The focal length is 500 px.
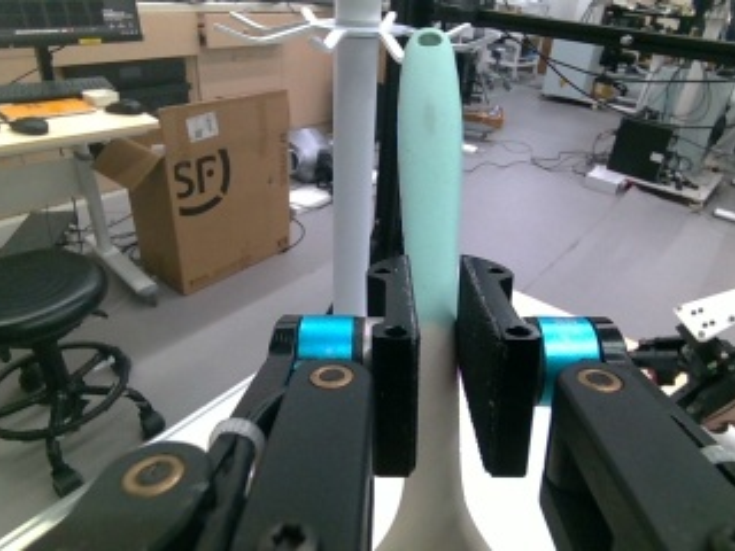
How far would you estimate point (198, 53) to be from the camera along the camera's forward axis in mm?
2541

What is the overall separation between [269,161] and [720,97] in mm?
2748

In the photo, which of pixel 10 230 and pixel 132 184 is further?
pixel 10 230

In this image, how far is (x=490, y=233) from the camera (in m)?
2.42

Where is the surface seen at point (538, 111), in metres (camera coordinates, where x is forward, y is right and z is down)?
(4.539, 1.582, -1.519)

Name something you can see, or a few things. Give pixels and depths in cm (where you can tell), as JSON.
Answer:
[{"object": "stand", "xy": [354, 161], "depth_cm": 22.8}, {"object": "long utensil", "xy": [430, 173]}]

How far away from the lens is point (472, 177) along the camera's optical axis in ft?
9.85

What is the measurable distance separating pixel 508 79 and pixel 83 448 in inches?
205.34

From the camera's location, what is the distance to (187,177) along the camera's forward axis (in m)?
1.61

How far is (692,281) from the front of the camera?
2.15 meters

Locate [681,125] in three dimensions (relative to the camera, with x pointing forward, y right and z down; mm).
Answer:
(2761, 1790, -860)

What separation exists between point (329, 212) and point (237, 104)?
90.9 cm

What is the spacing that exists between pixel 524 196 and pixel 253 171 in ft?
5.44

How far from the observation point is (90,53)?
2172 millimetres

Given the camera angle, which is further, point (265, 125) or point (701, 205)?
point (701, 205)

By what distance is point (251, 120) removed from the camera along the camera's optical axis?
171.2 centimetres

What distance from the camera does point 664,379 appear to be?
0.53 m

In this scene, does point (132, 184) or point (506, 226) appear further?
point (506, 226)
